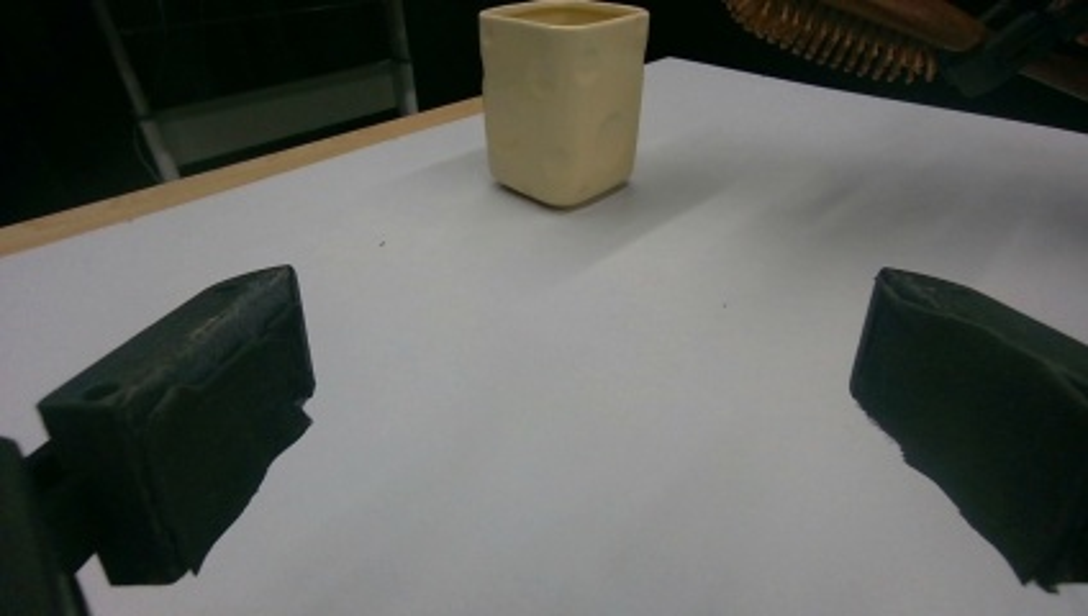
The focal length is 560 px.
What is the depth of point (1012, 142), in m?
0.464
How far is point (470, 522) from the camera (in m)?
0.184
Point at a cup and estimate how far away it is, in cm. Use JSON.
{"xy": [560, 44], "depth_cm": 29.6}
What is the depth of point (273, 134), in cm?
163.8
